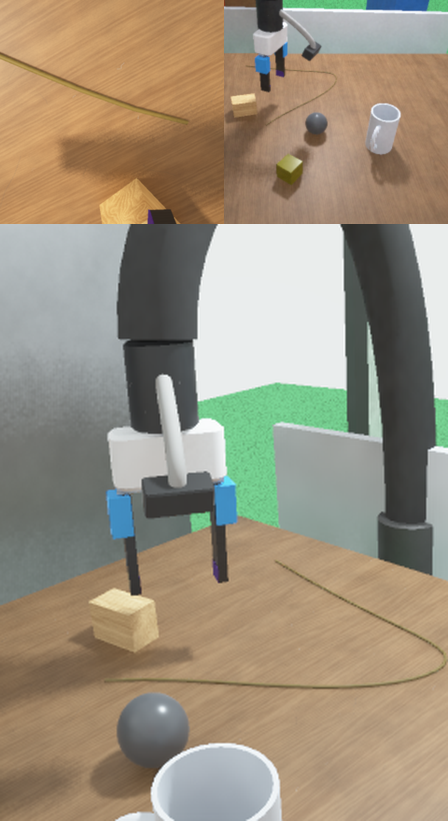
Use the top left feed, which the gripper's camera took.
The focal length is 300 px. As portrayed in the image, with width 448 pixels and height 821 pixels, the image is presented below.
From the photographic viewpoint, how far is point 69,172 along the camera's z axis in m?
0.218

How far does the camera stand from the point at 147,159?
0.222m

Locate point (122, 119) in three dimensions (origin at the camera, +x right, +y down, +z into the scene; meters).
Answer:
(0.007, 0.006, 0.209)

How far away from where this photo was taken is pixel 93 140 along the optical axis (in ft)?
0.694

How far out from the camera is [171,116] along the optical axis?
210 millimetres

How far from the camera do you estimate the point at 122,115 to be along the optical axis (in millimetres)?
208

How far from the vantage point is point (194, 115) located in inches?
8.45

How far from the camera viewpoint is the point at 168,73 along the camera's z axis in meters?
0.201

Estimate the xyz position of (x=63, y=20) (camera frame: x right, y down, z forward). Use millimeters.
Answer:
(-29, -55, 180)

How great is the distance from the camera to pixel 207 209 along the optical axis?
24.6 cm

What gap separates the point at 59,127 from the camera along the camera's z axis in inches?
8.04

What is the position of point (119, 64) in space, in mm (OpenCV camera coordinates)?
(5, -30, 195)
